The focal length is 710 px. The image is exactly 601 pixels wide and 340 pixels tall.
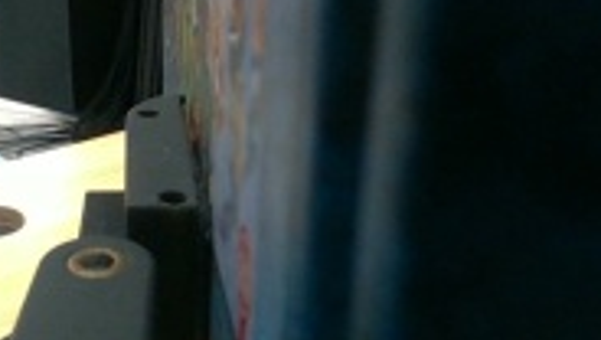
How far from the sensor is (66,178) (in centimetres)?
58.4

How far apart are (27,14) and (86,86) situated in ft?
0.891

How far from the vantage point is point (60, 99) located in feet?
6.144

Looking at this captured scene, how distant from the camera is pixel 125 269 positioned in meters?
0.078

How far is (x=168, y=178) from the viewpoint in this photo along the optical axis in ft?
0.328

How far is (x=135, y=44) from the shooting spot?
1.745 metres

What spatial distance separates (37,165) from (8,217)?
0.097m

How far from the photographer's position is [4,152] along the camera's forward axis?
192.2 cm

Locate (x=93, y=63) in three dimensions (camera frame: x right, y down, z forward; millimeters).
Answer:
(-543, -278, 1794)

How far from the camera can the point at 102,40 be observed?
1.771m

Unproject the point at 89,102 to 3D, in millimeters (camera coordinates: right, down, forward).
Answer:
(-571, -182, 1857)

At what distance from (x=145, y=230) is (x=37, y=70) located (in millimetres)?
1962

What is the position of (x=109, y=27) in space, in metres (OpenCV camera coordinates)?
(-0.488, -0.364, 1.757)

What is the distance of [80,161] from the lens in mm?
619

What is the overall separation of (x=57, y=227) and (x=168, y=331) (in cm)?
44.7

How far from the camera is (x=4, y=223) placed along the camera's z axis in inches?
19.74
